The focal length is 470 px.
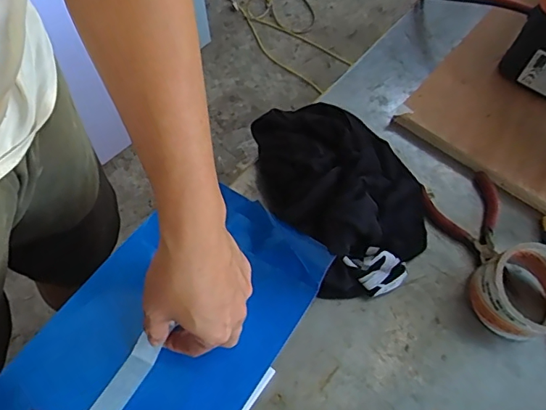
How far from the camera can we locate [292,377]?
0.450 meters

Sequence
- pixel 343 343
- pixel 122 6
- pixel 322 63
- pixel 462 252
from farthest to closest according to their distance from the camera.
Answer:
pixel 322 63
pixel 462 252
pixel 343 343
pixel 122 6

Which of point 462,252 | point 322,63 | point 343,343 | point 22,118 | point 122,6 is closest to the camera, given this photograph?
point 122,6

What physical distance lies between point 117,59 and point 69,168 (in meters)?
0.274

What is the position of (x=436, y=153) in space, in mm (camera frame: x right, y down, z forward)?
(201, -64, 603)

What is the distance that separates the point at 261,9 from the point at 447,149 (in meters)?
1.410

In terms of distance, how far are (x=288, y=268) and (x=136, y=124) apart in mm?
230

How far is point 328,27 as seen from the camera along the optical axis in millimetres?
1828

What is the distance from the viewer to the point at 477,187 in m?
0.580

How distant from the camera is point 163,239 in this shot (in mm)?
339

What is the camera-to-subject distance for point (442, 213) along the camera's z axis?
0.550 metres

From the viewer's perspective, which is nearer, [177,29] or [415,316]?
[177,29]

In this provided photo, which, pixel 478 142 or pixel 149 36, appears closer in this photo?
pixel 149 36

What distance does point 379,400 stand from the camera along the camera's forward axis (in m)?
0.447

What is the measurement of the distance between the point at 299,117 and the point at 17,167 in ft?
1.012

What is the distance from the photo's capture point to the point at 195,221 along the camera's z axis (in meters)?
0.333

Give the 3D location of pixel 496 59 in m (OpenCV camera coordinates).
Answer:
(0.295, -0.193, 0.653)

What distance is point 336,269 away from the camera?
1.617 feet

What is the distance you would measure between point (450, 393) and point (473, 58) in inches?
17.93

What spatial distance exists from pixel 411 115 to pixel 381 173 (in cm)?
13.1

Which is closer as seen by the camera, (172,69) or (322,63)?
(172,69)

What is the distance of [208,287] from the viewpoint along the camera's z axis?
35.6 cm

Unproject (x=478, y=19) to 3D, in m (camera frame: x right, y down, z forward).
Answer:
(0.288, -0.261, 0.687)
